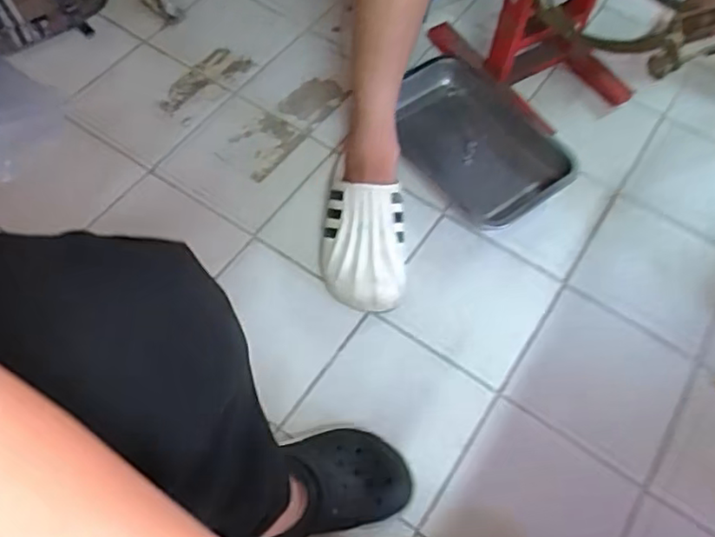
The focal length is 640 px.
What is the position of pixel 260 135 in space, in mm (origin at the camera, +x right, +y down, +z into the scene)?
(-148, -202, 979)

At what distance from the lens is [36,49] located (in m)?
1.001

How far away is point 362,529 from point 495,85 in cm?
68.5

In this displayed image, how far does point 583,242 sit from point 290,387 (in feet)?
1.479

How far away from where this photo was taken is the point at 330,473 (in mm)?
684

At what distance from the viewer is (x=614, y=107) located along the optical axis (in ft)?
3.344

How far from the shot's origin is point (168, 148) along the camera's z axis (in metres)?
0.966

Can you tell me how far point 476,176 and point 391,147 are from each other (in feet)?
0.701

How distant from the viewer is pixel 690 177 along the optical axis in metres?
0.939

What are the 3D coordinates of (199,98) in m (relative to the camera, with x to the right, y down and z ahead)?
(-0.250, -0.268, 1.009)

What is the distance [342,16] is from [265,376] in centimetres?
64.9

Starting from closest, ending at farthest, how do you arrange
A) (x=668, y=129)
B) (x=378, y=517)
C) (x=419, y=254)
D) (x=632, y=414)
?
(x=378, y=517) < (x=632, y=414) < (x=419, y=254) < (x=668, y=129)

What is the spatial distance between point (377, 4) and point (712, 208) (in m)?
0.570

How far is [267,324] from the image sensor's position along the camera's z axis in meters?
0.846

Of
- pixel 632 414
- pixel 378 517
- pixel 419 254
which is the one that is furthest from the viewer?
pixel 419 254

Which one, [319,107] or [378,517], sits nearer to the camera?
[378,517]

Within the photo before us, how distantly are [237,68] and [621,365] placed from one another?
729 mm

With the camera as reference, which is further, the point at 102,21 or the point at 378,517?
the point at 102,21

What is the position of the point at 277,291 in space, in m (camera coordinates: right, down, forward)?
(-0.108, 0.031, 0.863)

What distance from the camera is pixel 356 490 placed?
0.681m

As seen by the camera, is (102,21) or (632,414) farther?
(102,21)

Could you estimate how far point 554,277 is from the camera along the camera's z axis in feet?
2.874

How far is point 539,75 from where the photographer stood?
3.420ft
